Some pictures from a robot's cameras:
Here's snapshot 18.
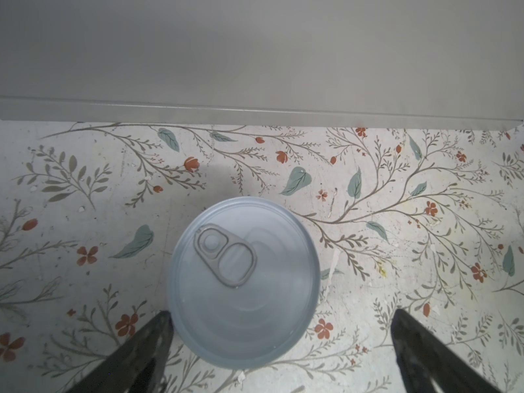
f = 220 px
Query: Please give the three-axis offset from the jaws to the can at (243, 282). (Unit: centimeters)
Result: 1.8 cm left; 0.3 cm up; 1.9 cm forward
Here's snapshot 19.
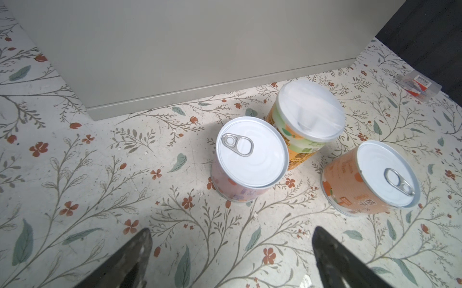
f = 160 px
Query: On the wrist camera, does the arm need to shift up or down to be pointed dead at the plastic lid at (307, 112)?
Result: Up
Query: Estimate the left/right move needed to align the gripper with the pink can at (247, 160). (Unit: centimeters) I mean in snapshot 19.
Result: 1.7 cm right
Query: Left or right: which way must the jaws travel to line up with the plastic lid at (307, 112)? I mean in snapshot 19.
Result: Right
